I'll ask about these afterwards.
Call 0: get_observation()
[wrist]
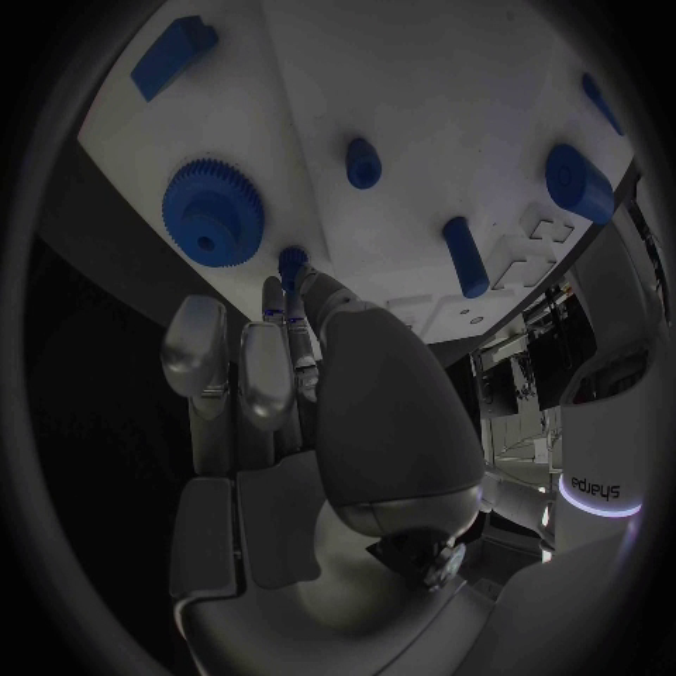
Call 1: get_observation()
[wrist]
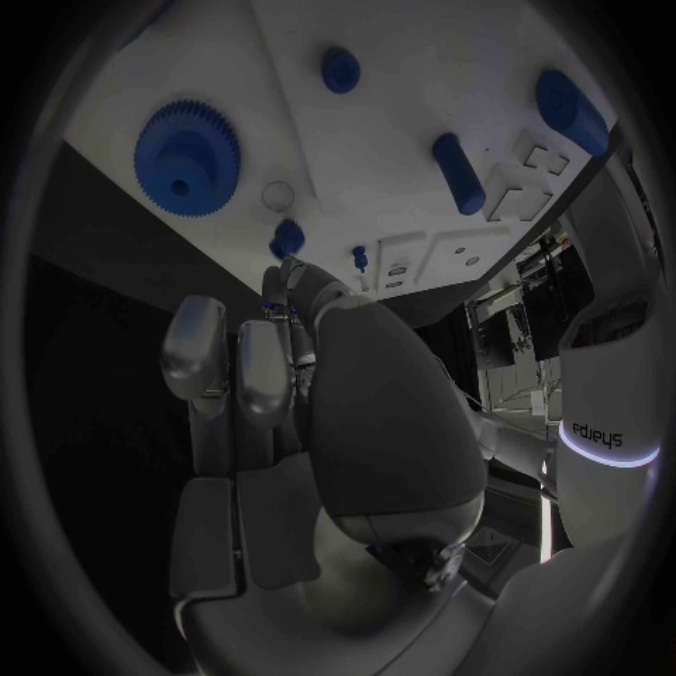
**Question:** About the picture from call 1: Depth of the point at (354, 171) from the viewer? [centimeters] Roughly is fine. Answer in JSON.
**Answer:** {"result_cm": 9}

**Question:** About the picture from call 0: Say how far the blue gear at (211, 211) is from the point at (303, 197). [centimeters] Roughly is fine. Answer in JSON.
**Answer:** {"result_cm": 5}

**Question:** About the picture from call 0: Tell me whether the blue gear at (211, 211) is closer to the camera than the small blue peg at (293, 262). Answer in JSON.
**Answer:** {"result": true}

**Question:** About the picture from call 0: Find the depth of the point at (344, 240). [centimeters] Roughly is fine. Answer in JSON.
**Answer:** {"result_cm": 11}

